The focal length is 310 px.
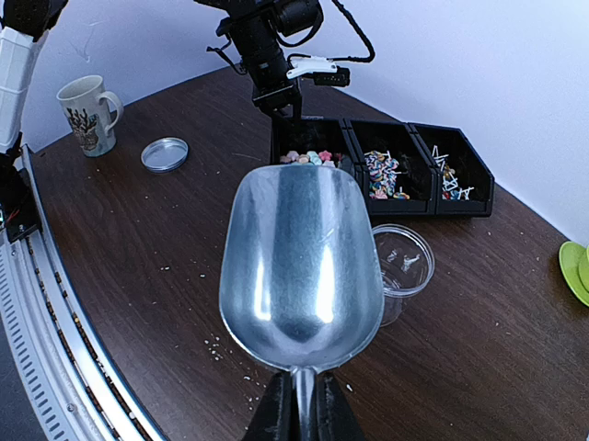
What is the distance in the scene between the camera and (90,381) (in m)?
0.270

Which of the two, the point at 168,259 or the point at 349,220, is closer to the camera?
the point at 349,220

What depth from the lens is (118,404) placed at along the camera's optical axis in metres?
0.260

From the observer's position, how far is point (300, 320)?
0.109m

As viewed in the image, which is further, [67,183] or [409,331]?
[67,183]

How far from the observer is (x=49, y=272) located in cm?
34.8

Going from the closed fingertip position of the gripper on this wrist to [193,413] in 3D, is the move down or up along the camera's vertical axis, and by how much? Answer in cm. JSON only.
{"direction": "down", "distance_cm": 15.0}

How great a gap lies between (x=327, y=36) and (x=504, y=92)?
0.456 m

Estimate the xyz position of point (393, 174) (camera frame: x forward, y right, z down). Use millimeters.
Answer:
(499, 156, -74)

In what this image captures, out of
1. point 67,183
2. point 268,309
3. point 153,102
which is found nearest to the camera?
point 268,309

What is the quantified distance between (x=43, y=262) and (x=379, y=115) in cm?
72.7

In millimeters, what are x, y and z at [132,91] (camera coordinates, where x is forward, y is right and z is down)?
(680, -431, -328)

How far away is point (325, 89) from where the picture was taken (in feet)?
2.443

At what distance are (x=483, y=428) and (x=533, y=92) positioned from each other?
1.830 ft

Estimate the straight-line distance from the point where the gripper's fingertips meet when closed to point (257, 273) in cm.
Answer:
4.5

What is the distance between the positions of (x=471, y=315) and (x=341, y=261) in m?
0.353

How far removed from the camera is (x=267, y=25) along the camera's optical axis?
351 millimetres

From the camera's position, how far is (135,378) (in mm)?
284

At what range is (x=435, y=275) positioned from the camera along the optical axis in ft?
1.344

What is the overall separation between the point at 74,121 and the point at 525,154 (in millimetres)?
858

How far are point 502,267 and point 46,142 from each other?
0.991 meters

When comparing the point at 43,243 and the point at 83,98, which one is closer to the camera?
the point at 43,243

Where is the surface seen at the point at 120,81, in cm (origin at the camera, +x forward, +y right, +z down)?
(63.9, -44.6, -34.2)

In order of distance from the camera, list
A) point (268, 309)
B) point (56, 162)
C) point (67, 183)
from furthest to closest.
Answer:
point (56, 162) > point (67, 183) > point (268, 309)

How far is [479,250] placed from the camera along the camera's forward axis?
445 mm

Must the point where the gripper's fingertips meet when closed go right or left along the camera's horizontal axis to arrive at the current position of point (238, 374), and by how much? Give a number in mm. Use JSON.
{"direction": "left", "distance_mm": 67}

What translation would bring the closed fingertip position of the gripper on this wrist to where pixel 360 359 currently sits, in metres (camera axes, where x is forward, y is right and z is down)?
(0.236, 0.068, 0.107)
